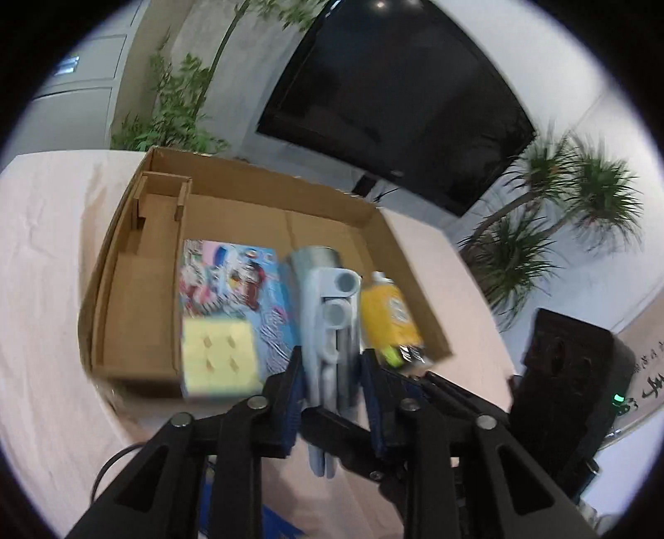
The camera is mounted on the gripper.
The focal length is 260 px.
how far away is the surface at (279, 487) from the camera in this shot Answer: 19.3 cm
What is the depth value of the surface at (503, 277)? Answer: 114.0 cm
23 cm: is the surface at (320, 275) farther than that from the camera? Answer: no
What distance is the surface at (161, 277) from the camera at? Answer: 22.1 cm
